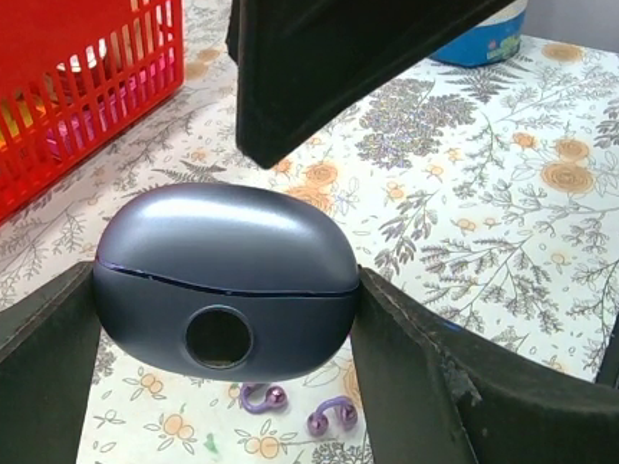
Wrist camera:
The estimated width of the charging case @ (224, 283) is 6.0 cm.
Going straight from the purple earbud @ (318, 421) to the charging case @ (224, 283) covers 23.8 cm.
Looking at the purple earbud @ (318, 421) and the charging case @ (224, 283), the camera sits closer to the charging case.
